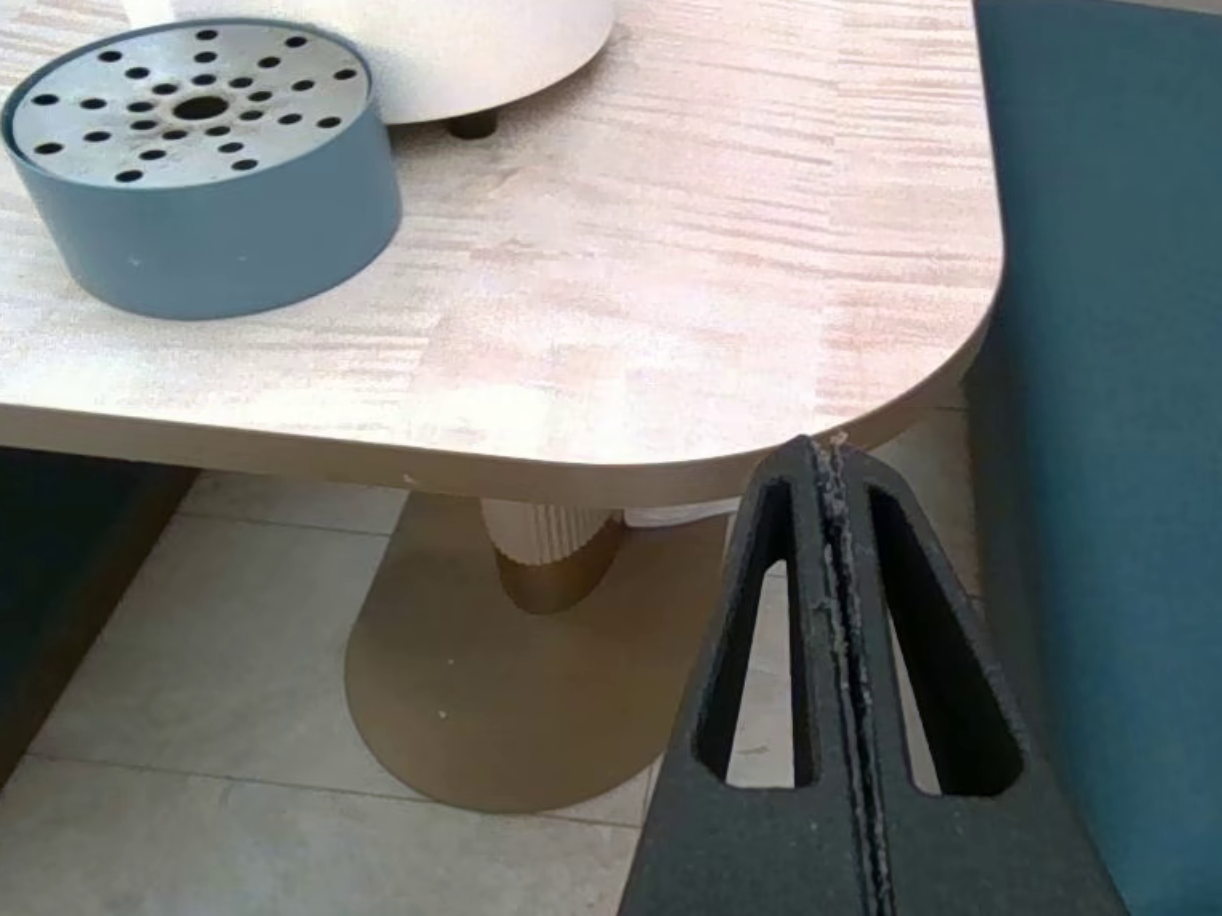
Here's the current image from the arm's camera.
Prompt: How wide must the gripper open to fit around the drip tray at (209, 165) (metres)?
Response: approx. 0.114 metres

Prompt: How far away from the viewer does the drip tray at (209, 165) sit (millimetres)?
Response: approx. 330 millimetres

